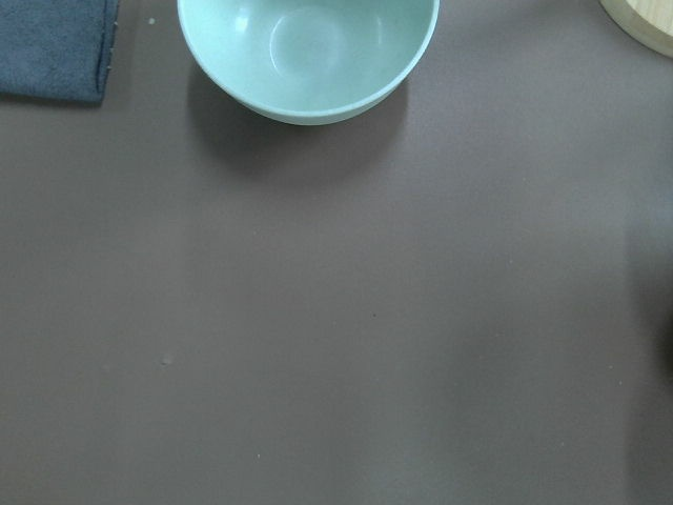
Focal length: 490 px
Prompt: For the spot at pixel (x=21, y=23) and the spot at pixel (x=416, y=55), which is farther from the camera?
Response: spot at pixel (x=21, y=23)

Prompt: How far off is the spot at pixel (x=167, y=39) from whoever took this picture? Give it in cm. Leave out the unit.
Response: 30.8

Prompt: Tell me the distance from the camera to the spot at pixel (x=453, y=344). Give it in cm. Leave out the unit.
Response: 28.6

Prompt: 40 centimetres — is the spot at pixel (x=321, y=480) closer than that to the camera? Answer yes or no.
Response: Yes

